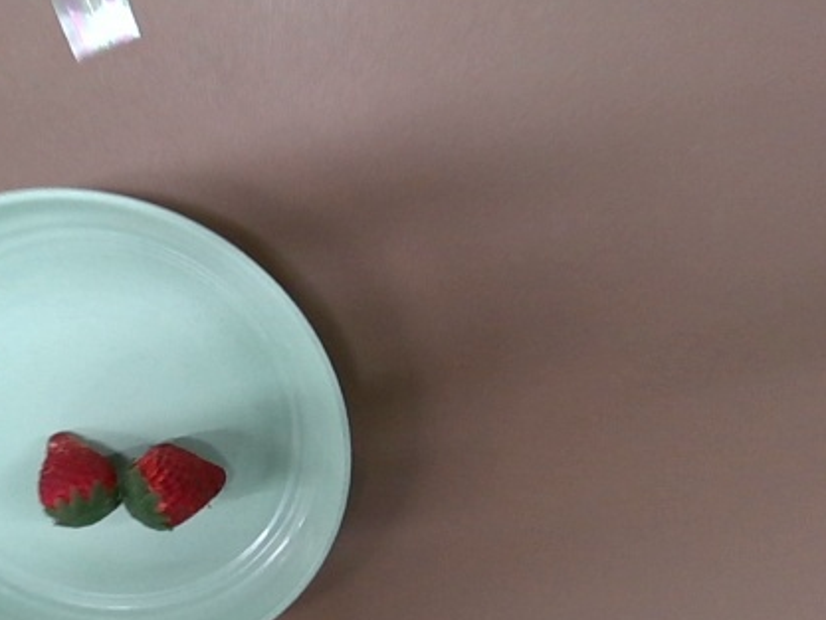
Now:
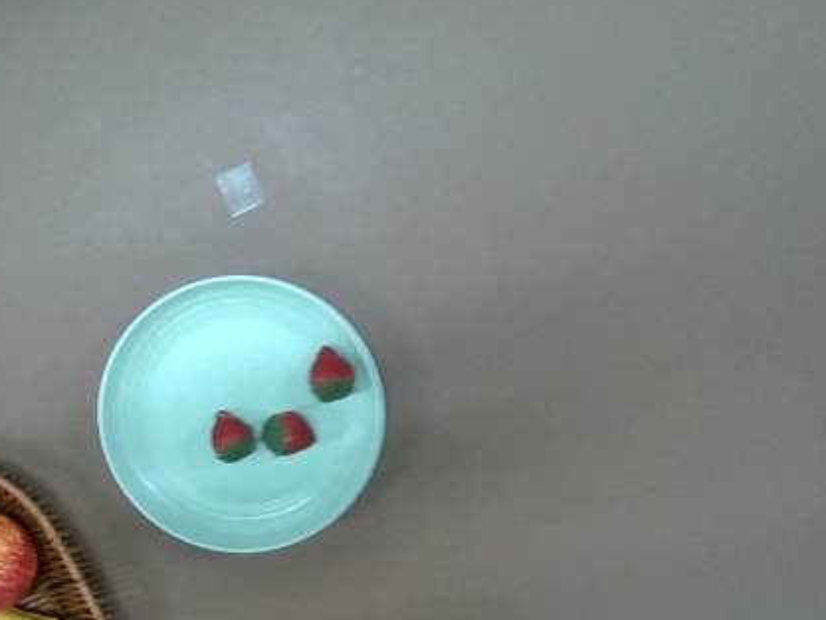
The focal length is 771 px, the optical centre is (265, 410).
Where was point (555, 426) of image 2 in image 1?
[656, 492]
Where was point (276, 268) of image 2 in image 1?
[164, 171]
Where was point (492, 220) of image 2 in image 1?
[603, 101]
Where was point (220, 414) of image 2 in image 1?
[56, 442]
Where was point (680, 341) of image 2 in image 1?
out of view
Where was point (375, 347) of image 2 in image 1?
[347, 335]
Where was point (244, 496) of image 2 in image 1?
[104, 569]
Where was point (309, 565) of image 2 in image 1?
out of view
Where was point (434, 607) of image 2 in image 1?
out of view
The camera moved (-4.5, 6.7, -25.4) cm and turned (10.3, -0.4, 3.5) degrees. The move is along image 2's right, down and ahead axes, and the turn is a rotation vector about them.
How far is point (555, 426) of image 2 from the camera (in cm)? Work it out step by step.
Same point in image 1: (656, 492)
Lens distortion: small
Corrected for the turn = (656, 492) rotated by (-10.3, 0.4, -3.5) degrees = (685, 611)
Disparity in y = 611 - 426 = 185 px
Pixels from centre = 611 - 410 = 201 px
Depth = (focal length × move down - pixels from centre × move ahead) / disparity = (771 × 6.7 - 201 × (-25.4)) / 185 = (5165.7 - (-5105.4)) / 185 = 10271.1 / 185 = 55.5 cm
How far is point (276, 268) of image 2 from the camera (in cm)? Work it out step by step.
Same point in image 1: (164, 171)
Lens distortion: small
Corrected for the turn = (164, 171) rotated by (-10.3, 0.4, -3.5) degrees = (163, 323)
Disparity in x = 163 - 276 = -113 px
Pixels from centre = 163 - 265 = -102 px
Depth = (focal length × move right - pixels from centre × move ahead) / disparity = (771 × (-4.5) - (-102) × (-25.4)) / (-113) = (-3469.5 - 2590.8) / (-113) = -6060.3 / (-113) = 53.6 cm
